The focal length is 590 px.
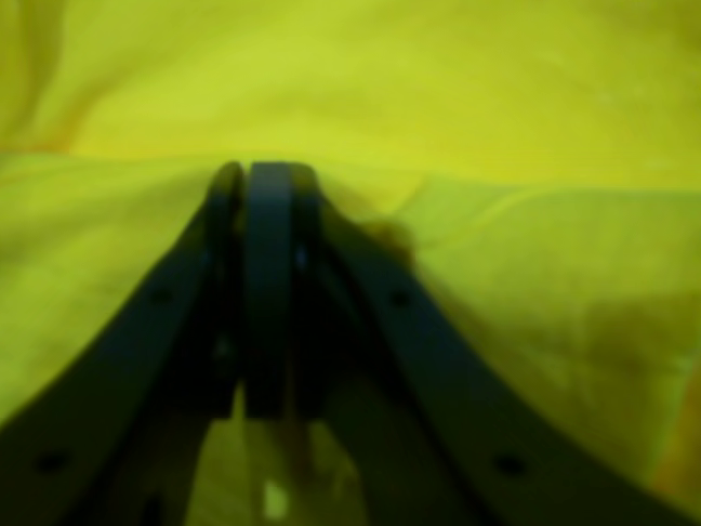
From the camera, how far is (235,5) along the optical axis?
14.1 cm

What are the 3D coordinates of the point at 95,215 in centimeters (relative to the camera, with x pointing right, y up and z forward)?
(-5.9, 1.1, 13.0)

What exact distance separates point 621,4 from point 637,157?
0.035 m

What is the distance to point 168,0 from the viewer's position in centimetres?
13.8

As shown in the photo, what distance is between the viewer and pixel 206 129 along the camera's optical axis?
13.9 centimetres

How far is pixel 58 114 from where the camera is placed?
0.136 meters

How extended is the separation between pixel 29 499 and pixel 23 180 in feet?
0.331

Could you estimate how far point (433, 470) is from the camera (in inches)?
2.56

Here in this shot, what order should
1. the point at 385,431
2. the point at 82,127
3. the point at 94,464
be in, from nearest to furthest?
the point at 94,464, the point at 385,431, the point at 82,127

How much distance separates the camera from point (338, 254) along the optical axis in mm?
92

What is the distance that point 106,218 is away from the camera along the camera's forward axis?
131 millimetres

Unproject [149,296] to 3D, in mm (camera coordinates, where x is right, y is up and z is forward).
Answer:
(-28, -5, 80)

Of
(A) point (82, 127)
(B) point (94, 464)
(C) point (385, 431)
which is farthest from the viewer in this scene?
(A) point (82, 127)

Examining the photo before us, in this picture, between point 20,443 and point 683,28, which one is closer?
point 20,443

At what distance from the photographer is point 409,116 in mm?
145

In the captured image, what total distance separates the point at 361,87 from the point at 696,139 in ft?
0.257

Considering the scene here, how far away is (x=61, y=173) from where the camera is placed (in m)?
0.130

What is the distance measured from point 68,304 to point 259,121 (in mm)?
62

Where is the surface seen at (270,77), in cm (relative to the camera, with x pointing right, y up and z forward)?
(-2.0, 4.5, 14.2)

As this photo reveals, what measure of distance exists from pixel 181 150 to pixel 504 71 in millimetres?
80

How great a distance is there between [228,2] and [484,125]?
0.068 metres

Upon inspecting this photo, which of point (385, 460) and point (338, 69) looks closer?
point (385, 460)

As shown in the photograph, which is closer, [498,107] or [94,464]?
[94,464]
